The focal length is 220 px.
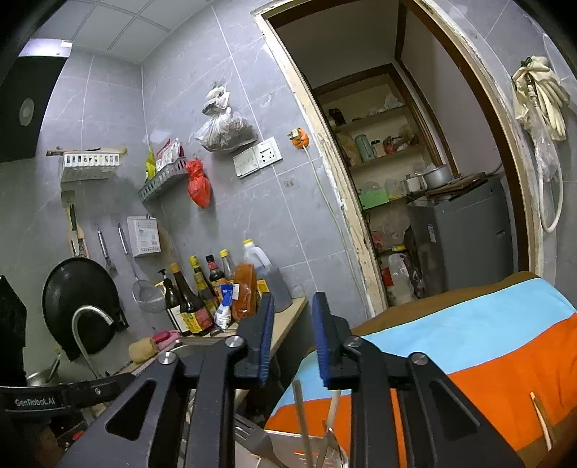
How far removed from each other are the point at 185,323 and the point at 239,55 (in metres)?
1.07

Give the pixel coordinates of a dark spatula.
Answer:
(252, 436)

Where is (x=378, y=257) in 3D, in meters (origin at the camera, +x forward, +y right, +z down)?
(1.701, 0.714, 0.115)

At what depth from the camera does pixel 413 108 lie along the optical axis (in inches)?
56.18

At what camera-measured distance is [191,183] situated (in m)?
0.73

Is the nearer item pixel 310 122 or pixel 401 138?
pixel 310 122

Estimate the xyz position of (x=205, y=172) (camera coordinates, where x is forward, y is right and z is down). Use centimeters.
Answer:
(78.8, -33.0, -27.5)

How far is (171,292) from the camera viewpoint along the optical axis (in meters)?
0.72

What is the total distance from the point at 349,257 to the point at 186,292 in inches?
21.82

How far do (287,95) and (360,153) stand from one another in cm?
132.6

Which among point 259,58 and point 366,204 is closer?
point 259,58

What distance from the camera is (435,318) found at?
0.32 metres

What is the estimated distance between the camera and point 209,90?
0.71 meters

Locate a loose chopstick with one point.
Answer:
[544,430]

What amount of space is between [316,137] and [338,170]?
128 mm

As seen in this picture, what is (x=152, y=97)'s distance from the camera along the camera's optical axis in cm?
82.0

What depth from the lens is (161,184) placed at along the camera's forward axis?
741 millimetres

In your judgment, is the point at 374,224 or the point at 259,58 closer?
the point at 259,58

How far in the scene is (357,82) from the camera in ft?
5.12

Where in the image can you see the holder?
[289, 441]
